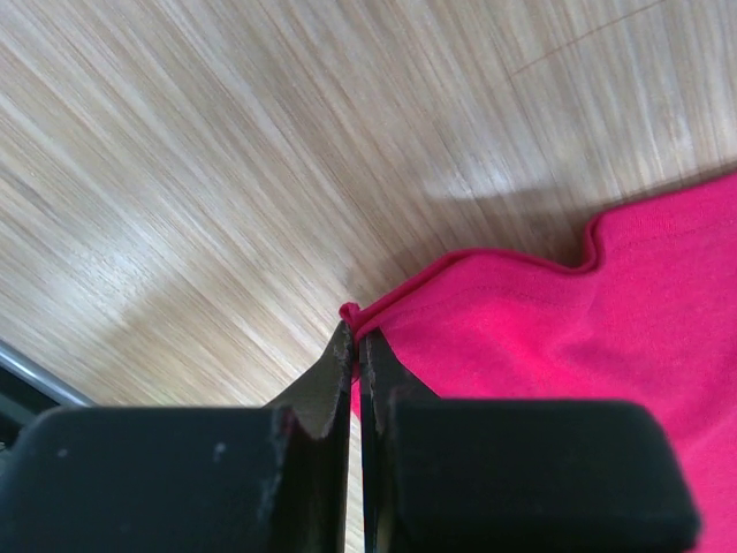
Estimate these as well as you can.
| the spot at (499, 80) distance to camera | 125 mm |
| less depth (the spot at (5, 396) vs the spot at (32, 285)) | the spot at (32, 285) |
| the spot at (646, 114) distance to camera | 129 mm |
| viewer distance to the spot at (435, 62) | 124 mm |
